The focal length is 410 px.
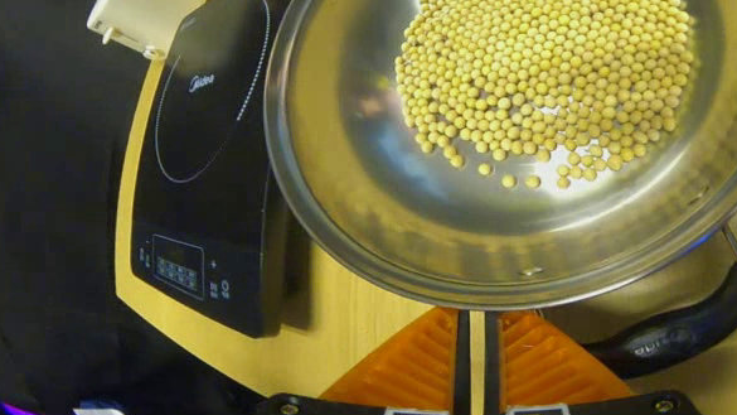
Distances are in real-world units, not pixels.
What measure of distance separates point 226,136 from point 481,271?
9.14 inches

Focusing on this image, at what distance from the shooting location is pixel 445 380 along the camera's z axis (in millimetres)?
96

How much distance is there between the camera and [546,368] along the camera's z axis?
0.305 feet

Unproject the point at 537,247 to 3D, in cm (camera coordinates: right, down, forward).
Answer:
(6.5, 2.0, 15.0)

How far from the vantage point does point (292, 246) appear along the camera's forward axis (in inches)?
12.34

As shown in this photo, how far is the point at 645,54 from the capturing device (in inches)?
5.31

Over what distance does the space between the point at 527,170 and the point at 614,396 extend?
0.125 metres

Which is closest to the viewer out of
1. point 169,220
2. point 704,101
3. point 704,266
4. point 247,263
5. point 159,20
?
point 704,101

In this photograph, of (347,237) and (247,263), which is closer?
(347,237)

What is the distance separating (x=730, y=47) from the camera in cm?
9.9

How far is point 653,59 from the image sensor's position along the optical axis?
0.435 feet

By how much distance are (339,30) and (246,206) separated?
0.144 metres

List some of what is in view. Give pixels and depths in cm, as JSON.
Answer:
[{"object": "cooktop", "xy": [205, 159], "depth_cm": 31.5}, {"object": "pot", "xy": [368, 172], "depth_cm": 20.5}]

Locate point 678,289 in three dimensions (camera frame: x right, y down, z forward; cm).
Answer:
(13.9, 5.3, 14.6)

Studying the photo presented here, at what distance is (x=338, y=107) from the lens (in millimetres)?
218

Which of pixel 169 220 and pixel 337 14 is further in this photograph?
pixel 169 220

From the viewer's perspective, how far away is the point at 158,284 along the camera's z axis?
360mm

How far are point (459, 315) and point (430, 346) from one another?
0.063 ft
